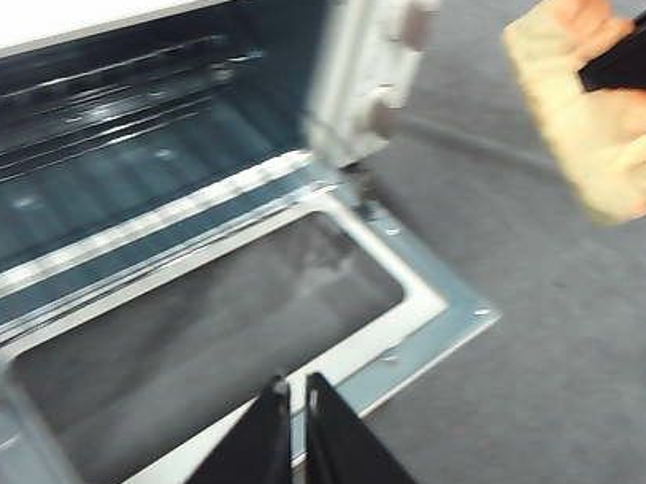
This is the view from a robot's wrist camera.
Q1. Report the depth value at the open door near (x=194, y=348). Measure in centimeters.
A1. ~43.0 centimeters

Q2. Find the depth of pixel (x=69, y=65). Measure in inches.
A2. ~18.6 inches

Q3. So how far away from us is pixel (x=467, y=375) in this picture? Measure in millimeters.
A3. ~463 millimeters

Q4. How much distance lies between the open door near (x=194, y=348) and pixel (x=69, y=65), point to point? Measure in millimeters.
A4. ~207 millimeters

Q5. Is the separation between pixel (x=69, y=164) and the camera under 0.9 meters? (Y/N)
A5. Y

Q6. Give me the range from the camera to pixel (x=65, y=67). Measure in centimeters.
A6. ~47.1 centimeters

